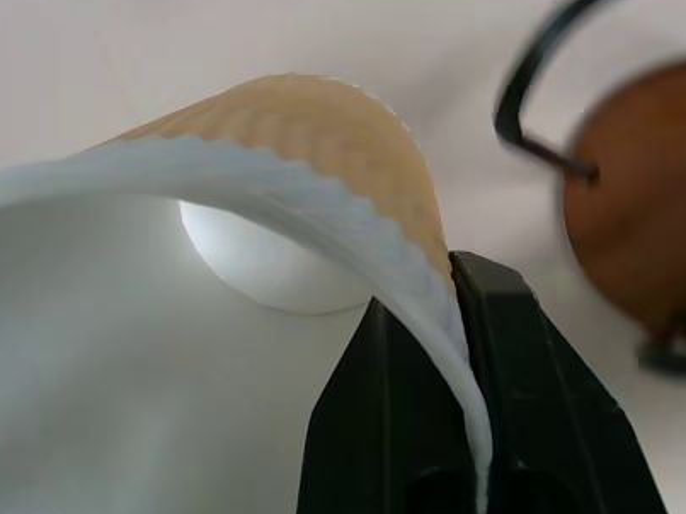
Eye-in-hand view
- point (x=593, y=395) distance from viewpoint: 64 millimetres
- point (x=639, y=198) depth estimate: 238 millimetres
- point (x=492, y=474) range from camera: 61 millimetres
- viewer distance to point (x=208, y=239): 139 millimetres
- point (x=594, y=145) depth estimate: 244 millimetres
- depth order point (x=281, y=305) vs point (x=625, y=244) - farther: point (x=625, y=244)
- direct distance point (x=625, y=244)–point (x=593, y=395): 197 millimetres
